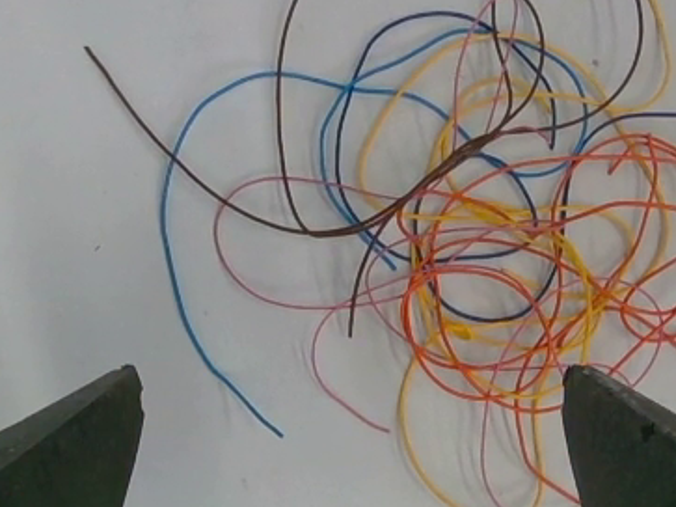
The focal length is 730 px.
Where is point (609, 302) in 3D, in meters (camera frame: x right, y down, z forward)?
(0.133, 0.024, 0.350)

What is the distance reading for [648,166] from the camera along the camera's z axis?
0.36 m

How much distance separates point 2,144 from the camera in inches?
13.12

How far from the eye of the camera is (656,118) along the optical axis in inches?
14.37

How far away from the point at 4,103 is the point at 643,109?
30.6 cm

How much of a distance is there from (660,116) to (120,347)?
0.28 metres

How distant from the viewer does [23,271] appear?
327 mm

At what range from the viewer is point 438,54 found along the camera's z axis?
358mm

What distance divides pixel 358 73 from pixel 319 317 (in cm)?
11.8

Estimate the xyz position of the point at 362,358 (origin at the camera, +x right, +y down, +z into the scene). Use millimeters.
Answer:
(11, 49, 336)

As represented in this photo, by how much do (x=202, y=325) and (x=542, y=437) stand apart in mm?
168

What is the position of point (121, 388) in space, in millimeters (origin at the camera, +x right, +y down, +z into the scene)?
(-40, 25, 136)

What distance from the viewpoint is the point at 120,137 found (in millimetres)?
339

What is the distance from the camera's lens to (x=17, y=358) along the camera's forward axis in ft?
1.06

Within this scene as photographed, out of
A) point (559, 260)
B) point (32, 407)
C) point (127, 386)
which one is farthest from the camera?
point (559, 260)

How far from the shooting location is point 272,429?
0.33 metres

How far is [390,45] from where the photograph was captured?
35.7cm

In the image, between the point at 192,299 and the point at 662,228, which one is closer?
the point at 192,299

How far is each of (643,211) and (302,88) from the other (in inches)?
7.01

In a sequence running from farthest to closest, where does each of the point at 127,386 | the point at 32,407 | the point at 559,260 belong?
the point at 559,260 > the point at 32,407 > the point at 127,386

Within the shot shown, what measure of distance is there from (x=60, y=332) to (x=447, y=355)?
176mm
